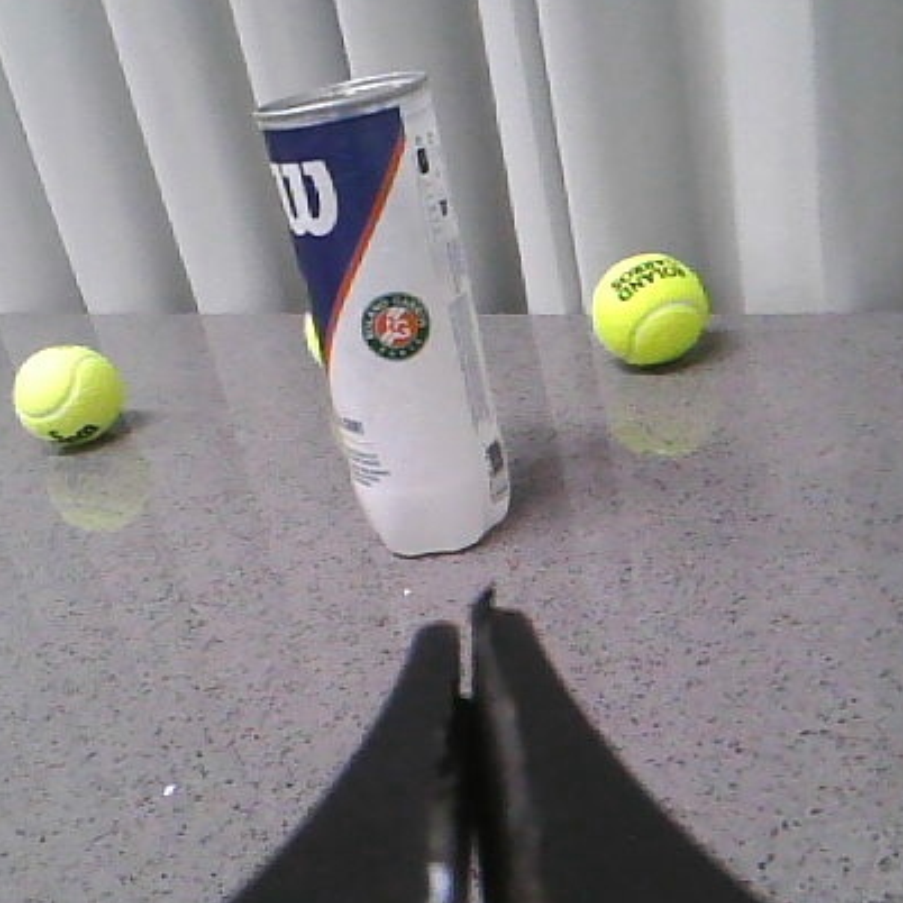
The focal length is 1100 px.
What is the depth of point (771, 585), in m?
0.434
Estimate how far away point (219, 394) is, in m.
0.774
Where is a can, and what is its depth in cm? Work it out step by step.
Location: (358, 165)
Edge pixels: (317, 337), (472, 298)
Size in the image = √((472 − 317)² + (337 − 298)²) = 160 px
Real size ≈ 6.7 cm
Distance = focal length × real size / size in the image = 1100 × 6.7 / 160 = 46.1 cm
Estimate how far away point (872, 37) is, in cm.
63.1
